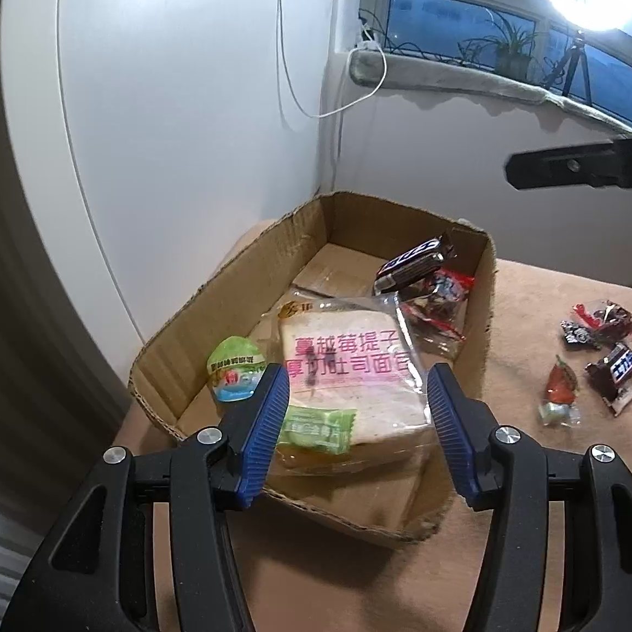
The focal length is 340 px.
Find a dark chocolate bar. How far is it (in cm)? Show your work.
Location: (415, 262)
Opposite edges: (373, 287), (452, 244)
Apparent span = √((452 − 373)² + (287 − 244)²) = 90 px
Physical span ≈ 8.0 cm
Depth = focal length × physical span / apparent span = 340 × 8.0 / 90 = 30.2 cm
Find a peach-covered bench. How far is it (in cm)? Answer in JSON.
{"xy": [556, 522], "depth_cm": 16.0}
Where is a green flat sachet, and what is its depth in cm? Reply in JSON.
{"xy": [317, 430], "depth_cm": 16.4}
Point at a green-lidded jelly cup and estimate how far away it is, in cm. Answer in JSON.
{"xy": [232, 369], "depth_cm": 21.0}
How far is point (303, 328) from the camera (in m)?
0.229
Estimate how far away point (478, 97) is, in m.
0.631
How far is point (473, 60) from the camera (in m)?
1.040
